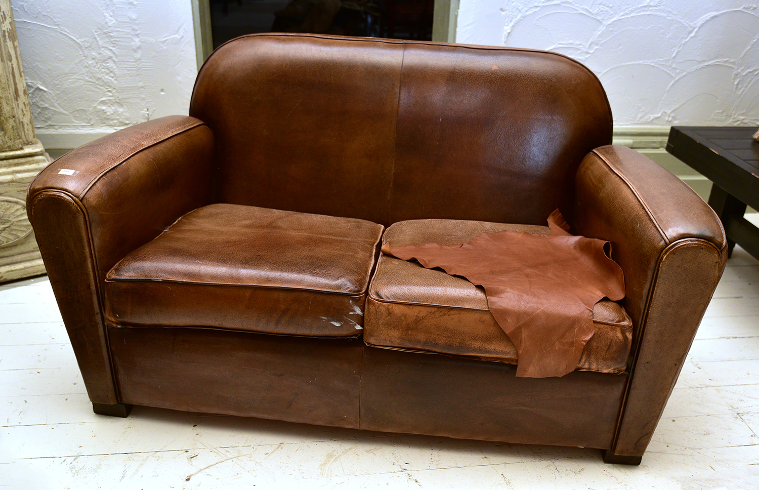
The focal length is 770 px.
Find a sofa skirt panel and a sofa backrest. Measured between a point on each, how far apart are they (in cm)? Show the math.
Sofa skirt panel: pixel (359, 388), depth ≈ 164.2 cm
Sofa backrest: pixel (399, 128), depth ≈ 197.9 cm
Gap across the image ≈ 61.6 cm
Depth gap = 197.9 - 164.2 = 33.7 cm
Straight-line distance = √(gap across the image² + depth gap²) = √(61.6² + 33.7²) = 70.2 cm
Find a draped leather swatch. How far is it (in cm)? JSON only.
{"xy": [533, 287], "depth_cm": 158.4}
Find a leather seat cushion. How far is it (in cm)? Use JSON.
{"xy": [248, 274], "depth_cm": 159.6}
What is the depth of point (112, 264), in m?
1.637
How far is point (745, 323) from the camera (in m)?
2.259
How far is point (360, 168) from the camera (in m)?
2.005
